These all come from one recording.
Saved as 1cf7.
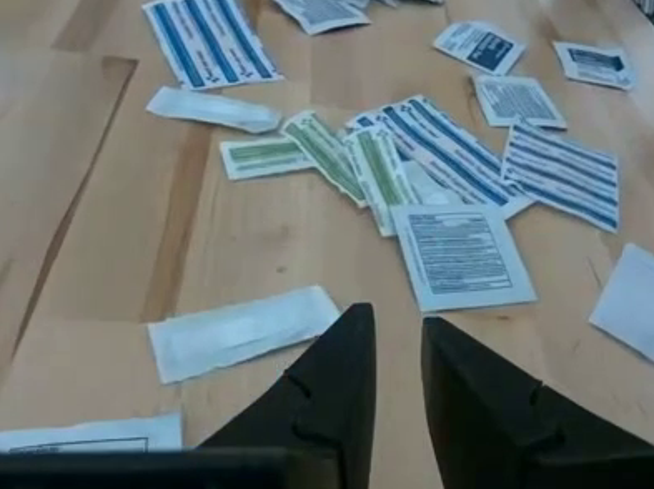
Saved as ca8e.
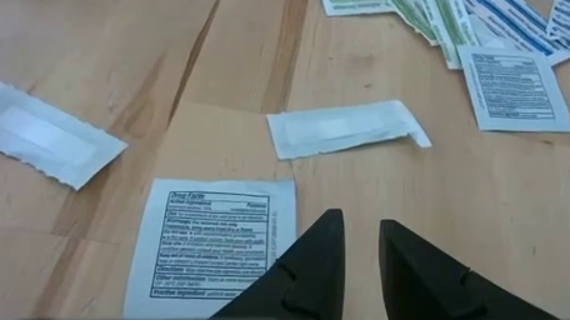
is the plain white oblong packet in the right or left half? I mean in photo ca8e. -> Left.
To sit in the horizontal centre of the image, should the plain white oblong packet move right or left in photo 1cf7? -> Right.
